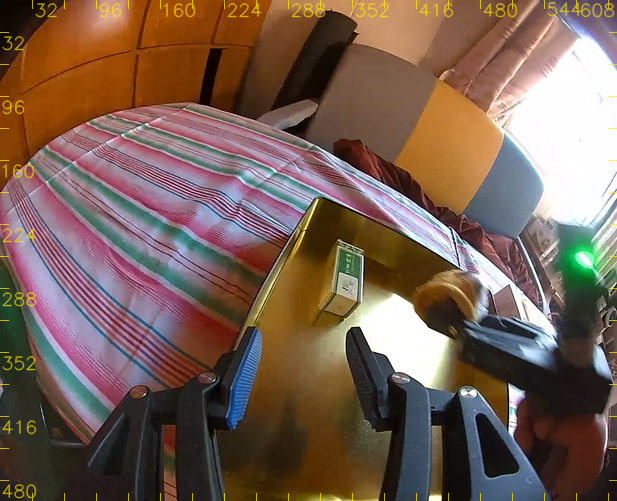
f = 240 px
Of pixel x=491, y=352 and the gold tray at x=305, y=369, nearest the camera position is pixel x=491, y=352.
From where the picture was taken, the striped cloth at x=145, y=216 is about 220 mm away.
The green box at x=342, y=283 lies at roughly 197 mm from the camera.
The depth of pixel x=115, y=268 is 170 mm.
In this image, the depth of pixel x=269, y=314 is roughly 196 mm.
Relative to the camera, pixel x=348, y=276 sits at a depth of 202 mm.
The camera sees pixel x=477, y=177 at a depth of 782 mm.
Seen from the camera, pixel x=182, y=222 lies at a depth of 231 mm.
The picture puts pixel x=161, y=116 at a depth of 390 mm.
